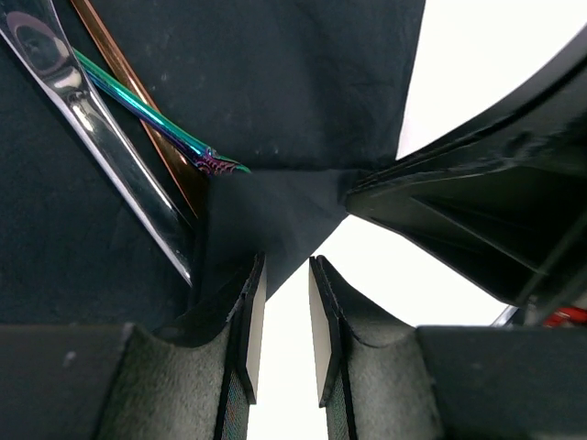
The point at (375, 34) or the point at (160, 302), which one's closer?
The point at (160, 302)
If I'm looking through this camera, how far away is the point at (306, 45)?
15.3cm
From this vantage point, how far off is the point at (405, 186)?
12.9cm
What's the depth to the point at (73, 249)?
12.4cm
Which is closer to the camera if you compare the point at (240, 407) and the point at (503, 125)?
The point at (240, 407)
